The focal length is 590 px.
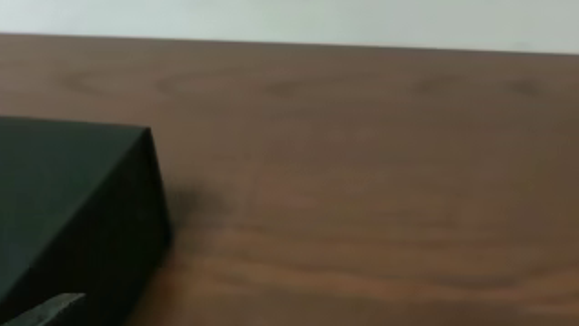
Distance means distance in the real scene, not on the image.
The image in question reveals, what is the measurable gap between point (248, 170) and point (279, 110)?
88 millimetres

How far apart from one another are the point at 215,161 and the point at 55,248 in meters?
0.19

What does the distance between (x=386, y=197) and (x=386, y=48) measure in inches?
9.97

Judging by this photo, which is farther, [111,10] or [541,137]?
[111,10]

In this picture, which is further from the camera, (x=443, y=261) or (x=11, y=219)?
(x=443, y=261)

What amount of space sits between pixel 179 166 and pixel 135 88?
0.14 metres

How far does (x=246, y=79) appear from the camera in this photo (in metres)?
0.56

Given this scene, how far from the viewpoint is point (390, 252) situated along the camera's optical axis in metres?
0.35

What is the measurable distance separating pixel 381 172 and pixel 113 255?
19.2 centimetres

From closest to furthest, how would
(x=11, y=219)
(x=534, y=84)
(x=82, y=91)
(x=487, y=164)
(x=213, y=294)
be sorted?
1. (x=11, y=219)
2. (x=213, y=294)
3. (x=487, y=164)
4. (x=534, y=84)
5. (x=82, y=91)

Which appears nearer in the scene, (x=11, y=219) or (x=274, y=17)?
(x=11, y=219)

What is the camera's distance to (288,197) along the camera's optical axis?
40.6 centimetres

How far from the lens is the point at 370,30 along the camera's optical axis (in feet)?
1.96

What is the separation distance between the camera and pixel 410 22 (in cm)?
58.3

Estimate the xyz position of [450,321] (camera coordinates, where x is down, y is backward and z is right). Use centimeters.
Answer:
(8.3, -30.7, 8.5)

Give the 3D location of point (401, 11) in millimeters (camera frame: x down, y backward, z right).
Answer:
(-152, -578, 113)

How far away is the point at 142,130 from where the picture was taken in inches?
12.93

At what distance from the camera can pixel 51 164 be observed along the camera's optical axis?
30.8cm

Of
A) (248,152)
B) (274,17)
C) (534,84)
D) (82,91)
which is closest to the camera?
(248,152)

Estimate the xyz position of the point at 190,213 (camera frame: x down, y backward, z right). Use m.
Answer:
(0.032, -0.399, -0.062)

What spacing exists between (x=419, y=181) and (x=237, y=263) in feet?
0.46

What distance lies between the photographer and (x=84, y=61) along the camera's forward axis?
61.3 cm

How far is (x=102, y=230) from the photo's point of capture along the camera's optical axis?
0.30 metres
